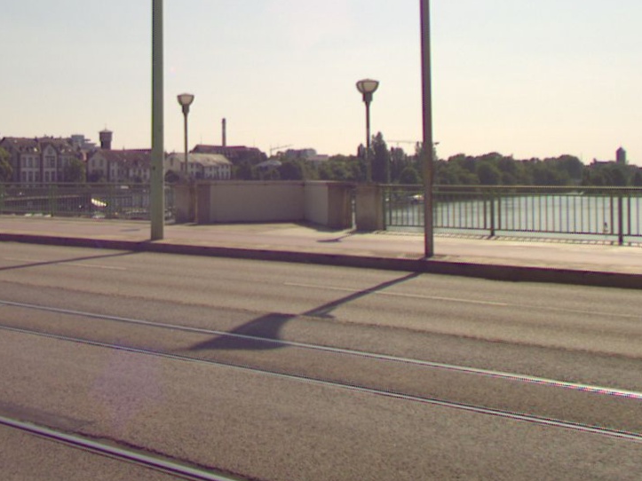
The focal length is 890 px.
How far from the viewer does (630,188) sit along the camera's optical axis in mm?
18923

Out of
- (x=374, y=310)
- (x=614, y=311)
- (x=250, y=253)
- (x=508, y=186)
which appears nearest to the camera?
(x=374, y=310)

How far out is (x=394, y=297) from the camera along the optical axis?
37.7 feet

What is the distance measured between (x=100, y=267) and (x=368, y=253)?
15.8 ft

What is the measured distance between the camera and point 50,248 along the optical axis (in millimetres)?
18800

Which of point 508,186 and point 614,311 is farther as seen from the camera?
point 508,186

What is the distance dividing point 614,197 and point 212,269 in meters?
8.67

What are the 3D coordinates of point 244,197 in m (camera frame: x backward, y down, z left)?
(-23.84, -1.10, 2.03)

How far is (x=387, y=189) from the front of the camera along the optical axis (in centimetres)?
2133

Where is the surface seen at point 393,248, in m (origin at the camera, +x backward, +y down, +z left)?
(-17.12, 0.13, -1.26)

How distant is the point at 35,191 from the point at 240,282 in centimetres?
1634

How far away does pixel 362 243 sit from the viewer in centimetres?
1825

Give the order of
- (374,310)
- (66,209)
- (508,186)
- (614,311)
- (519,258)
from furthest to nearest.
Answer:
(66,209) → (508,186) → (519,258) → (614,311) → (374,310)

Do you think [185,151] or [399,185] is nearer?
[399,185]

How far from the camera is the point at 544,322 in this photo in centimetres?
972

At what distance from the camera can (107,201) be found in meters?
25.6

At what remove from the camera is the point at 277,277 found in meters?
13.6

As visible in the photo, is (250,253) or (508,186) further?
(508,186)

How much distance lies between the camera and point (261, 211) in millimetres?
23985

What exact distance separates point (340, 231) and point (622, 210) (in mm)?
5790

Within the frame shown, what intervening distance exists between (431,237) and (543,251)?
3.33 metres

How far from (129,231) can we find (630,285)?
11.6m

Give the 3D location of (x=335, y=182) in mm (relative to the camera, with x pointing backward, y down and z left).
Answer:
(-21661, -1339, -301)
